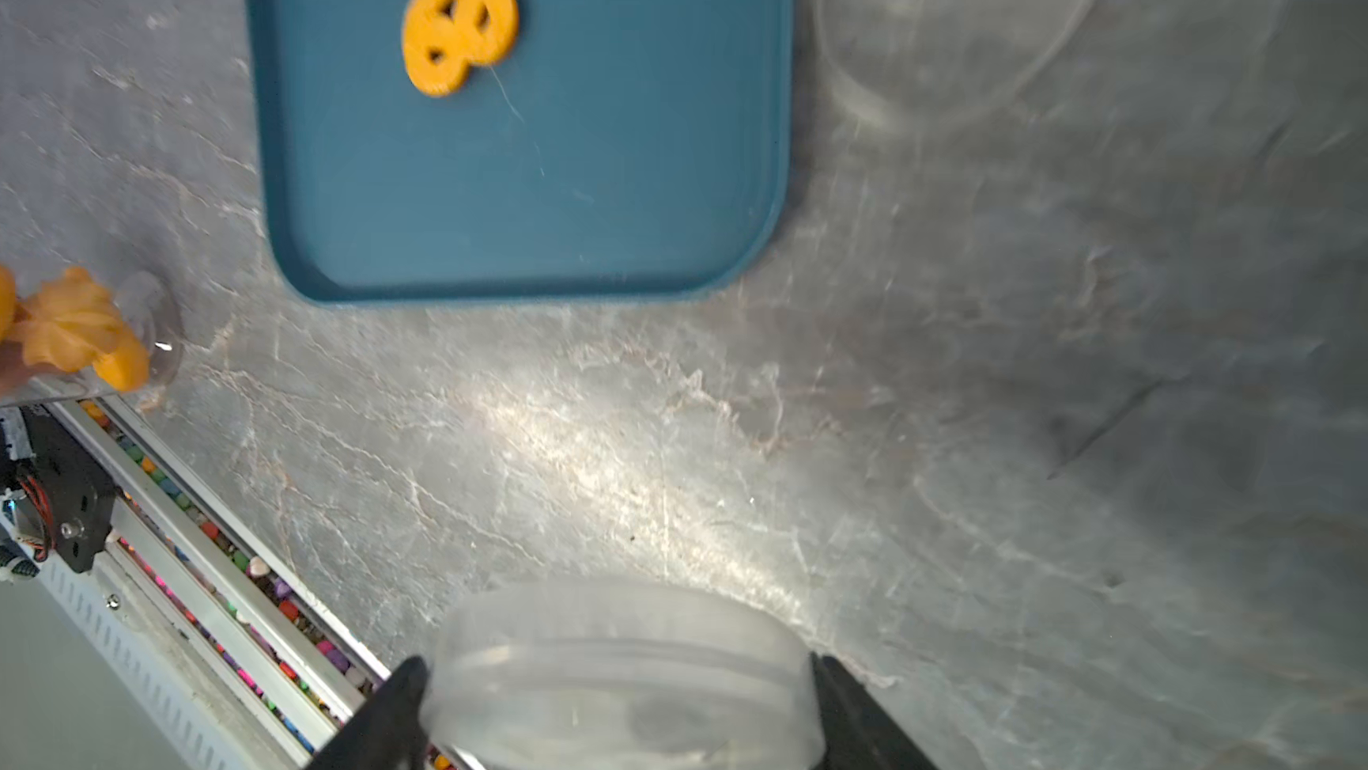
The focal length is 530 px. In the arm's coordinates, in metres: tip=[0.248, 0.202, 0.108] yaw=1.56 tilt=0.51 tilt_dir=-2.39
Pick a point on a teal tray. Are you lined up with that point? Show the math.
Teal tray: at (596, 174)
Going straight down, the gripper lands at: (718, 516)
Offset right in the picture ≈ -0.045 m
Offset up in the picture ≈ 0.111 m
Picture right, in the arm's axes = (cos(yaw), sin(yaw)) = (cos(1.56), sin(1.56)) = (0.011, 1.000)
Picture up, in the arm's axes = (-sin(yaw), cos(yaw)) = (-1.000, 0.011)
Move = offset right × picture right + offset up × picture up = -0.045 × (0.011, 1.000) + 0.111 × (-1.000, 0.011) = (-0.111, -0.044) m
New position = tip + move = (0.248, 0.202) + (-0.111, -0.044) = (0.137, 0.158) m
Length of the move = √((-0.111)² + (-0.044)²) = 0.119 m
Lined up (within 0.02 m)? 0.119 ≥ 0.02, so no
